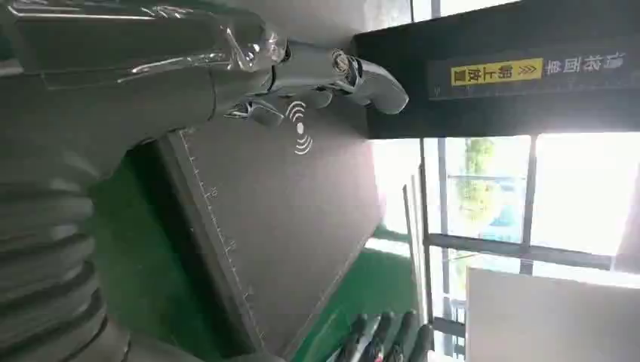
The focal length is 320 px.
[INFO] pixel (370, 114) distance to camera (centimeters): 44.0
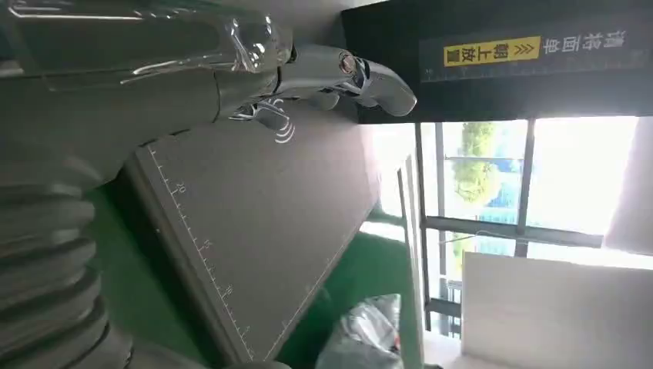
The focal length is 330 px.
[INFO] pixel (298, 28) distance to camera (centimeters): 31.5
